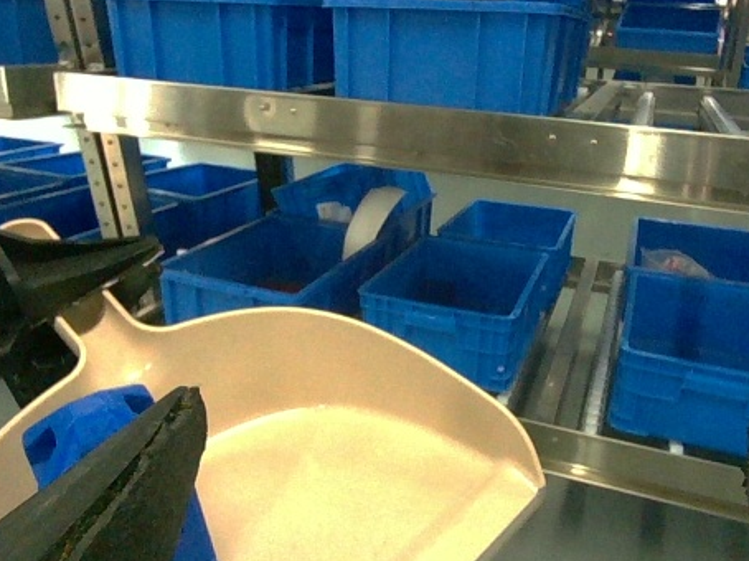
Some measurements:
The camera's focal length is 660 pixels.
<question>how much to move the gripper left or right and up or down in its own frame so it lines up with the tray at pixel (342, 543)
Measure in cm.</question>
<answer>4.1 cm to the left, 17.4 cm down</answer>
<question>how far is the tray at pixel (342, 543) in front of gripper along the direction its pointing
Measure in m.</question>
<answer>roughly 0.108 m</answer>
